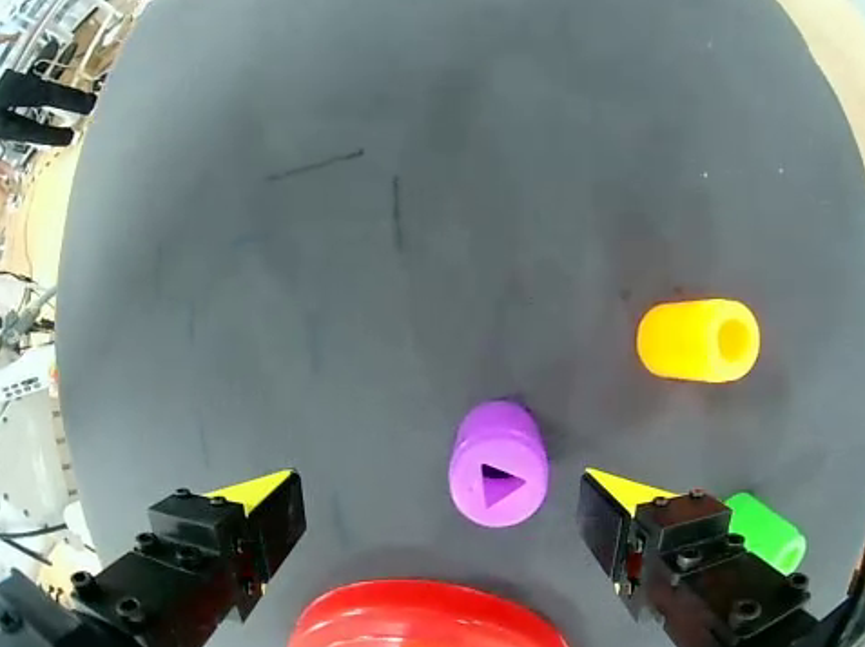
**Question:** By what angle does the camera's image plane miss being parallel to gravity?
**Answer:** 79 degrees

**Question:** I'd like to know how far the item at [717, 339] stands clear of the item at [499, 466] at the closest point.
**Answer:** 52 millimeters

